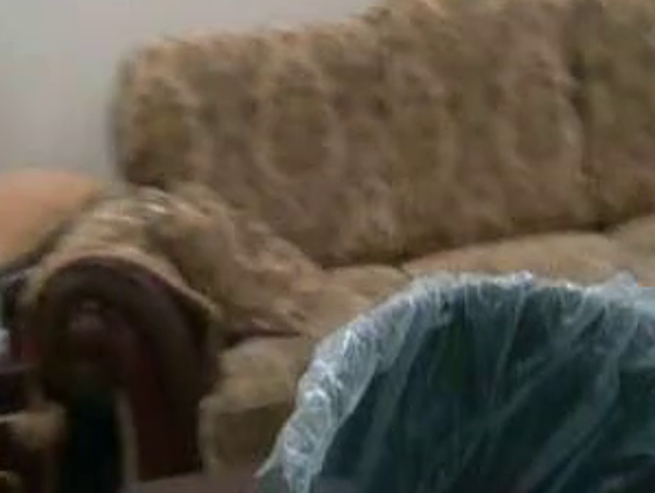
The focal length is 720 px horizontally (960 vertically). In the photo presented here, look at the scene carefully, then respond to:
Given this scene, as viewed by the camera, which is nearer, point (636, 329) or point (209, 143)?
point (636, 329)

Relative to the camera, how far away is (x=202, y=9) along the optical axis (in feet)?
7.216

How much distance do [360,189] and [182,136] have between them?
0.496 m

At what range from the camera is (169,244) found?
4.955 feet

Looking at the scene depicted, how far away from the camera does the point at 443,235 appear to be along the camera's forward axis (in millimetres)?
1992

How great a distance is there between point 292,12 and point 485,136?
2.204 feet

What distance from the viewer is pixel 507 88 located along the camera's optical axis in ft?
6.662

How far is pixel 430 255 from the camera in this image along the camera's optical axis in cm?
185.0

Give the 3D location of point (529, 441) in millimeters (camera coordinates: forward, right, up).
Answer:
(307, 83, -61)

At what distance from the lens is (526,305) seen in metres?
0.314

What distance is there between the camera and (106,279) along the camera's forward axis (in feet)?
4.434

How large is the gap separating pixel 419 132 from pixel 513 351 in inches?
67.80

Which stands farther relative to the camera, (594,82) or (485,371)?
(594,82)

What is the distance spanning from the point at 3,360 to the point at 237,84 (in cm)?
84.1

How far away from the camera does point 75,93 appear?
7.146ft

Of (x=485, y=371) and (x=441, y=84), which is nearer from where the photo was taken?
(x=485, y=371)

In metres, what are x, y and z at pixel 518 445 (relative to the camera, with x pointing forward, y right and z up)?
(0.307, 0.079, -0.063)

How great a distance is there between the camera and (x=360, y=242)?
196.0 cm

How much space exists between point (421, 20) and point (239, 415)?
3.459 ft

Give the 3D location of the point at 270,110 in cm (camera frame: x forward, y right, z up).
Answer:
(194.3, -16.1, 27.9)

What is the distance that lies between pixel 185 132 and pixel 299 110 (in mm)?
314
